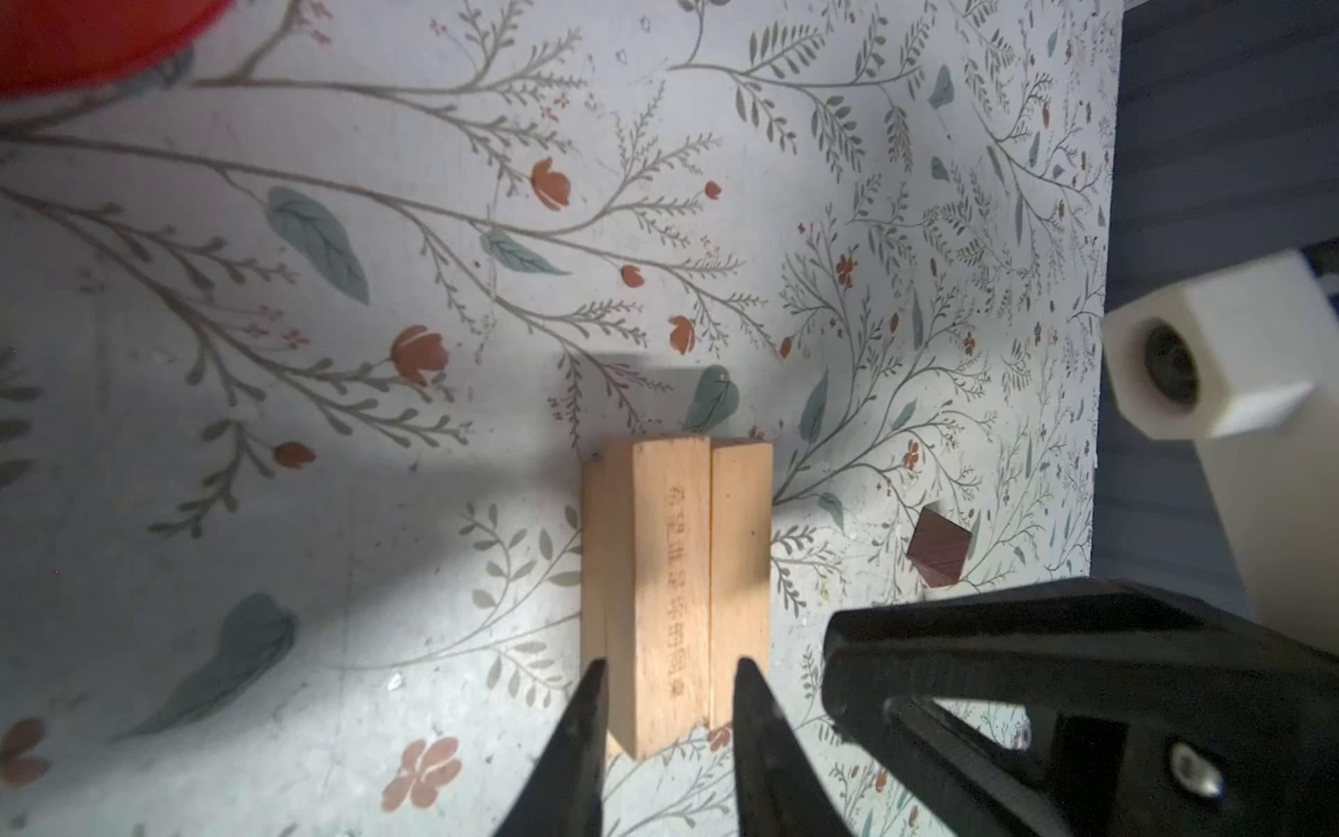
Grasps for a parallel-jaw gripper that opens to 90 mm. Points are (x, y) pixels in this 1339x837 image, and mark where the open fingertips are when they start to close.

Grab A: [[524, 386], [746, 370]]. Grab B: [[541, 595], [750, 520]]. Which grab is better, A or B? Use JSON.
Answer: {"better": "B", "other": "slips"}

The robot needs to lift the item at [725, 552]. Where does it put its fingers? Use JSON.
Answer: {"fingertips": [[529, 466], [753, 417]]}

